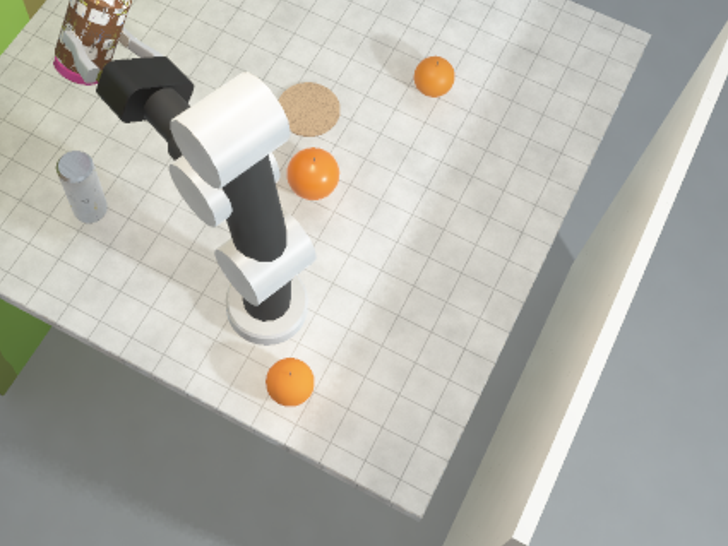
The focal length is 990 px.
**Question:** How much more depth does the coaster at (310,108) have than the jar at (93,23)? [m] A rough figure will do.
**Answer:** 0.4 metres

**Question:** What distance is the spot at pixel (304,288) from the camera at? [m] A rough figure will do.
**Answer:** 1.4 metres

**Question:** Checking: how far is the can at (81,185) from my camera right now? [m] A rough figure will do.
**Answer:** 1.4 metres

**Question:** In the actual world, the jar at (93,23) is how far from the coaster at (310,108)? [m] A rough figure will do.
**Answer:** 0.5 metres

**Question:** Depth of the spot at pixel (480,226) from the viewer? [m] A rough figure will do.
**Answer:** 1.5 metres

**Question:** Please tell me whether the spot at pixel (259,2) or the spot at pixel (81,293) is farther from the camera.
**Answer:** the spot at pixel (259,2)

